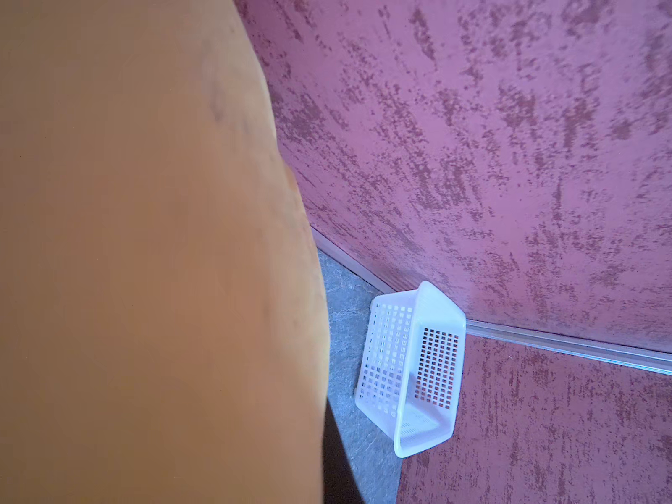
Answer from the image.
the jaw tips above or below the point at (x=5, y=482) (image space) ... Above
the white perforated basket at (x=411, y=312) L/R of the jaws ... Right
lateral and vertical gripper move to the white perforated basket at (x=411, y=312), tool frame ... 18cm to the right, then 21cm down
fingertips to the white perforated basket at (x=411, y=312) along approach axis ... 32cm
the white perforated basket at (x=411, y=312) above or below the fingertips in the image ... Above
